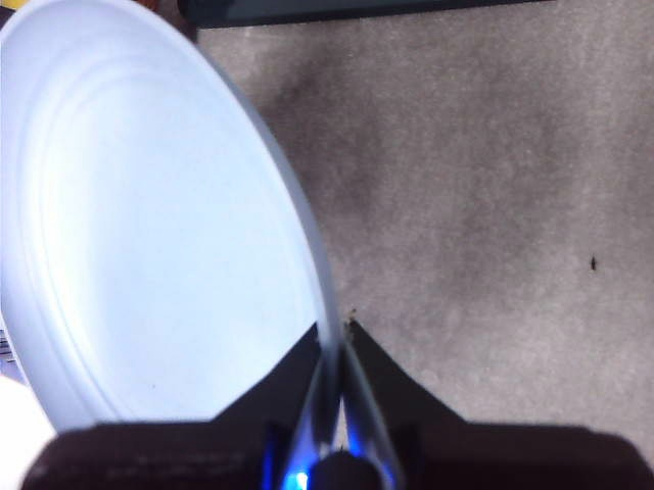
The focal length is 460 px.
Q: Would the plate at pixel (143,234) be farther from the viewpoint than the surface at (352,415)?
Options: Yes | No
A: Yes
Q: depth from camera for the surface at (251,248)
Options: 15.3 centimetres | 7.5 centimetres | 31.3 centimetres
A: 15.3 centimetres
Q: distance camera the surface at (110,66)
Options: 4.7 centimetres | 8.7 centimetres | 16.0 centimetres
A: 16.0 centimetres
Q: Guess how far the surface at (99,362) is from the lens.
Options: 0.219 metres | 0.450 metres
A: 0.219 metres
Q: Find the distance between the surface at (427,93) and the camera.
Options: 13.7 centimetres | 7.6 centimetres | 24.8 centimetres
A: 24.8 centimetres
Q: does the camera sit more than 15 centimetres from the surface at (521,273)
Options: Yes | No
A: Yes
